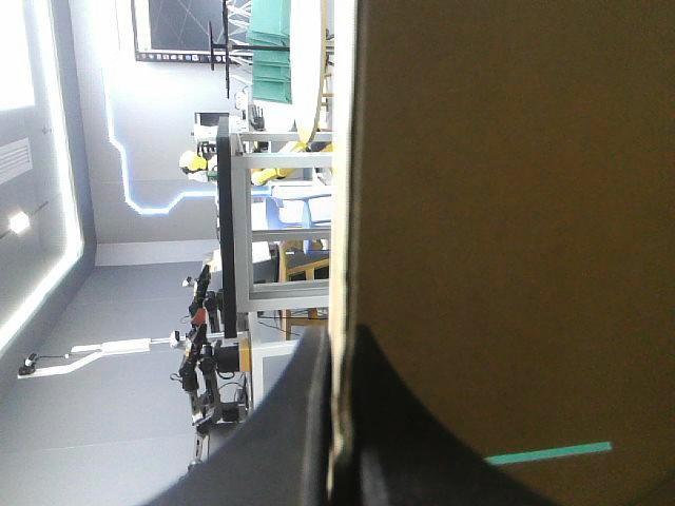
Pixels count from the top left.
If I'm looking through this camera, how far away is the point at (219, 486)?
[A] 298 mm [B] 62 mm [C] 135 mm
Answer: B
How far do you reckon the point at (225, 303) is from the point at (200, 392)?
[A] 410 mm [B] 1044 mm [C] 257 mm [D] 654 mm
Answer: A
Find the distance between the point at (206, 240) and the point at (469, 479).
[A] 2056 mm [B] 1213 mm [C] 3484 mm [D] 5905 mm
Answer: D
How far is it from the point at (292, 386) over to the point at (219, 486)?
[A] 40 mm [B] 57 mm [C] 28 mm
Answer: C
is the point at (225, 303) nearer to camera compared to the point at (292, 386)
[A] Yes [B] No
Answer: B
